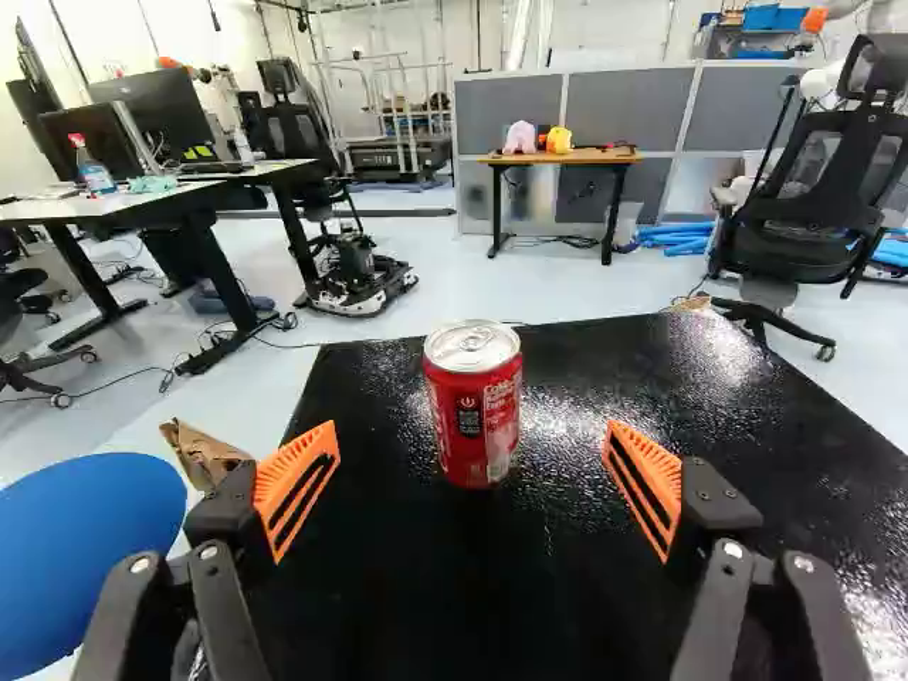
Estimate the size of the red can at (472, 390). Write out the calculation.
True span ≈ 11.1 cm
Opposite edges: (472, 321), (472, 487)
Apparent span = 487 − 321 = 166 px
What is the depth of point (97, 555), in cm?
40.5
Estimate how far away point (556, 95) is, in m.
2.41
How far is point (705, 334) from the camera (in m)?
0.37
